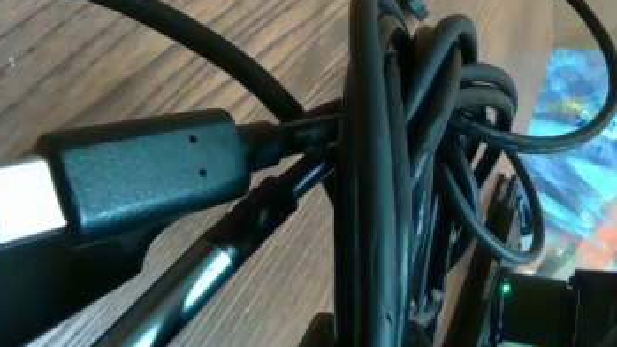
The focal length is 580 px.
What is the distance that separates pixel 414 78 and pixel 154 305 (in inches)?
2.34

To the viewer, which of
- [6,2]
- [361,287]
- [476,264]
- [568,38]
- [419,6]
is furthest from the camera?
[568,38]

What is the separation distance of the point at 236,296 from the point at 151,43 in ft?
0.34

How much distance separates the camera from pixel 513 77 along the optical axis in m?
0.65

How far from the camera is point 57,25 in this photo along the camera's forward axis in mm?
154

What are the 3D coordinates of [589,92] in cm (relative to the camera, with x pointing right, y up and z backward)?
(49.6, 14.1, -95.7)

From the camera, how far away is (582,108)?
98.5 cm

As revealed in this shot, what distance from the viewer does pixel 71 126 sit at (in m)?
0.16

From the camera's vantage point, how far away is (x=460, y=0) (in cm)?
44.4

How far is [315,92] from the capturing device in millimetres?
266

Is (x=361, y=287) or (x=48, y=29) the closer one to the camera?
(x=361, y=287)

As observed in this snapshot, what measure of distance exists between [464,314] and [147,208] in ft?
1.44

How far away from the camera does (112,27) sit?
168 mm

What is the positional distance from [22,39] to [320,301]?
0.19m

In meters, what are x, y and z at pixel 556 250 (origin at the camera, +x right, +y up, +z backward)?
(0.555, -0.173, -1.241)

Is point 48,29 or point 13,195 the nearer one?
point 13,195

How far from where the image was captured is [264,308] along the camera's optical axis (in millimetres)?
248

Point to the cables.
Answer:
(380,160)
